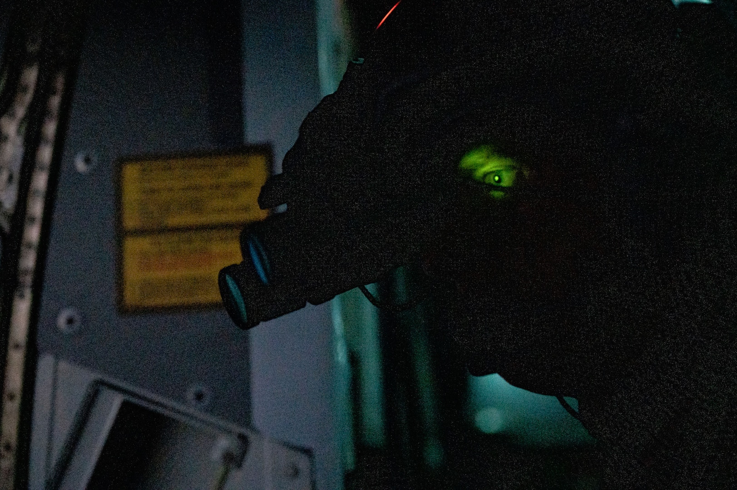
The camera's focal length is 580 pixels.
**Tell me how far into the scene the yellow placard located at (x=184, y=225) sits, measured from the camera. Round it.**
82 cm.

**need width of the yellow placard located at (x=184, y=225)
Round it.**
21 cm.

